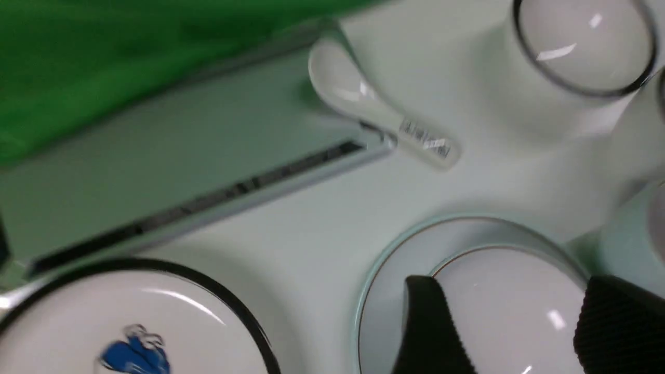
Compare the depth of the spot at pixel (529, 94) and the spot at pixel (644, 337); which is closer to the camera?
The spot at pixel (644, 337).

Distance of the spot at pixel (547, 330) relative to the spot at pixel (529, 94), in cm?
17.6 cm.

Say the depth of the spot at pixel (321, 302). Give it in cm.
32.3 cm.

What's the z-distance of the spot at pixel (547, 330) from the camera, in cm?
32.3 cm.

